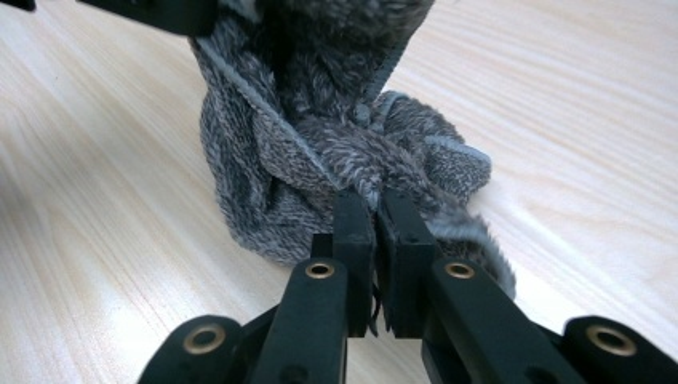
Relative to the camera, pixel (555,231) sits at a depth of 172 mm.
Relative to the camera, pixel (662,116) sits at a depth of 210 mm.
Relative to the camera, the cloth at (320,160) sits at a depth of 97 mm.
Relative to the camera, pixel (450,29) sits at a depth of 264 mm.
